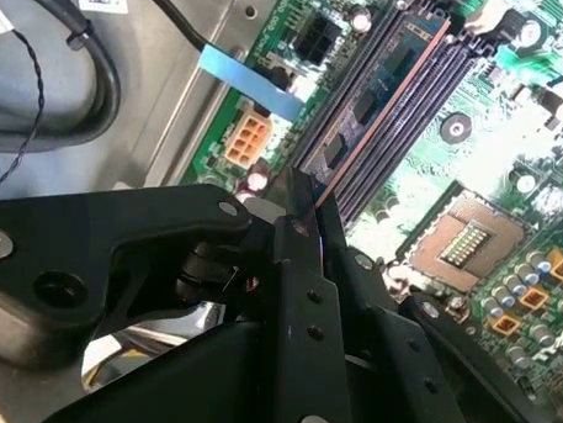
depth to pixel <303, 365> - 73 mm
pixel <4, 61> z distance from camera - 175 mm
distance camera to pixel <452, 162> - 189 mm
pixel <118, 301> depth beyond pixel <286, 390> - 26 mm
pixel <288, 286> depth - 91 mm
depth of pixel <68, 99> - 185 mm
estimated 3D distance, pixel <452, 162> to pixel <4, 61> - 171 mm
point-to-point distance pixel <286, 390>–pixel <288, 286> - 26 mm
